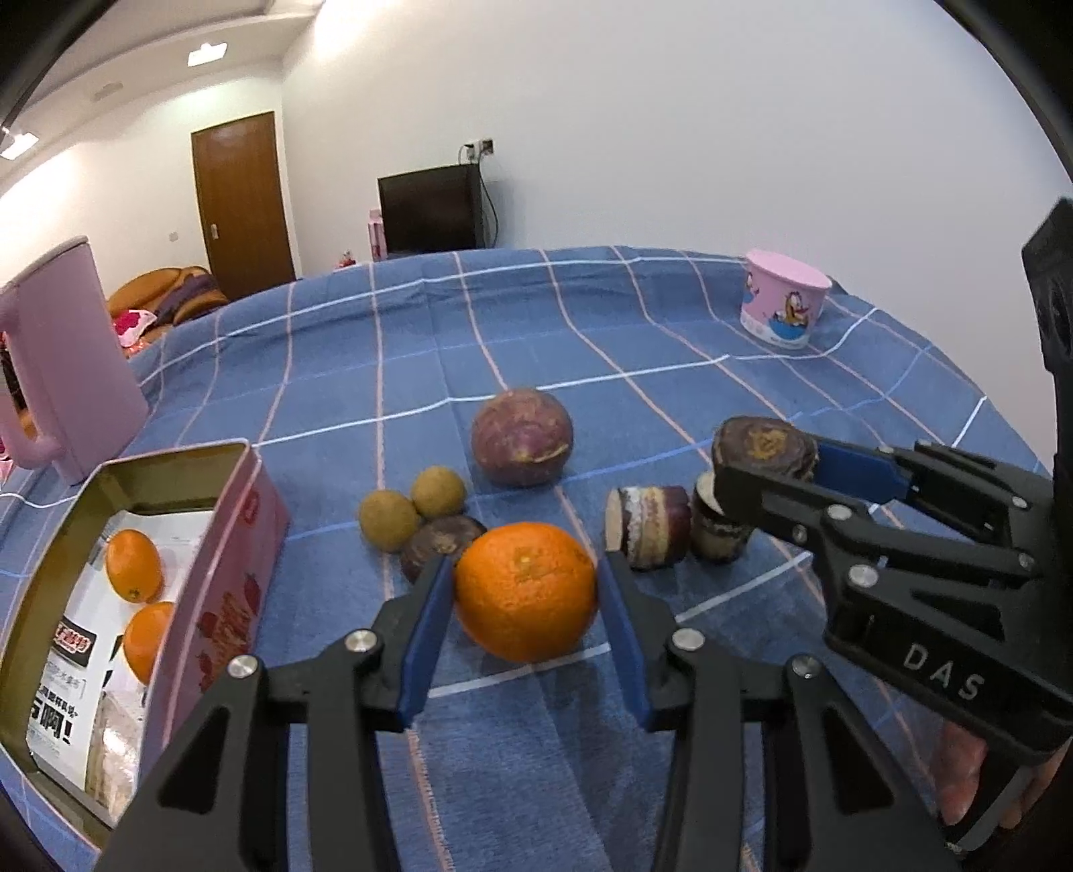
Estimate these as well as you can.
With the purple round fruit at (522, 437) as the goal, is the required motion of the open pink tin at (249, 537) to the left or to the right in the image? Right.
relative to the camera, is the orange at (527, 591) farther or closer than the purple round fruit at (522, 437)? Closer.
Where is the orange at (527, 591) vertically in the frame compared to the purple round fruit at (522, 437), up or down? Down.
Measured against the orange at (527, 591), does the open pink tin at (249, 537) sit left or right in the frame? Left.
Is the purple round fruit at (522, 437) narrow enough to fit between fingers with a 9 cm opening? Yes or no? Yes.
